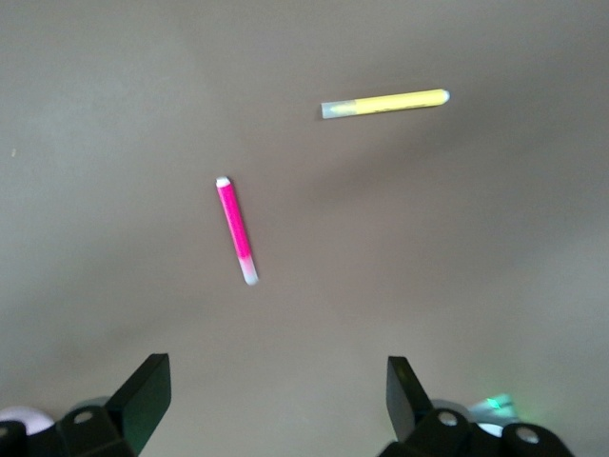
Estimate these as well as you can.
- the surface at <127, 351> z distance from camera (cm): 48.4
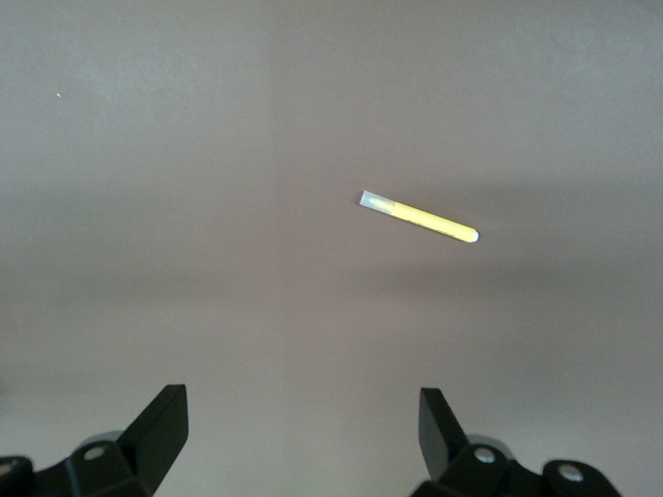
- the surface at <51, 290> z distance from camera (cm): 46.7
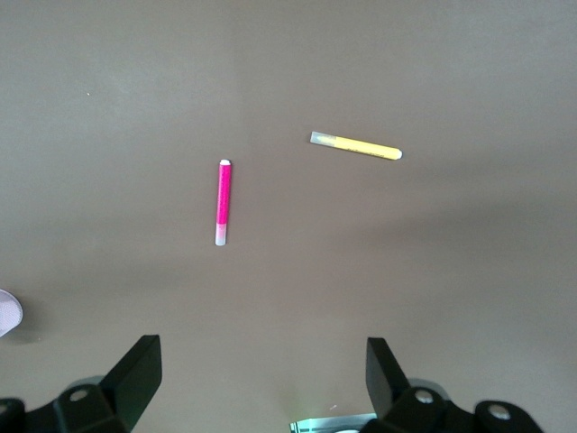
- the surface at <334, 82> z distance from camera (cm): 48.2
